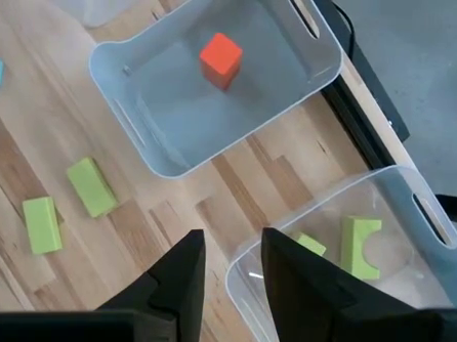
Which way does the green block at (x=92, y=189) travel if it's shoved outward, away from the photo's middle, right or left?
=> left
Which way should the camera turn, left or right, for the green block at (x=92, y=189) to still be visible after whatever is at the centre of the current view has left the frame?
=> left
